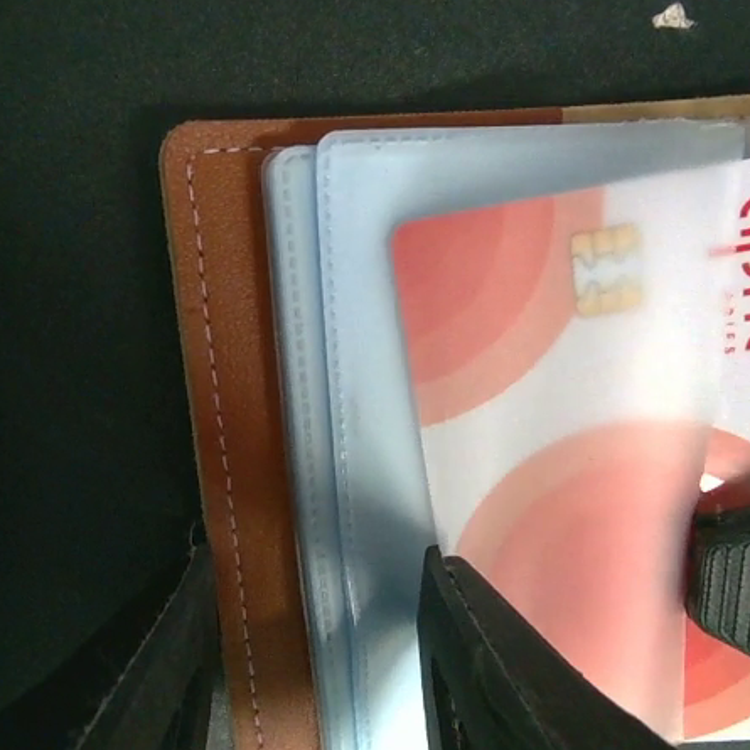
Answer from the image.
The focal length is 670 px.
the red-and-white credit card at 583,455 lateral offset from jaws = Right by 4 centimeters.
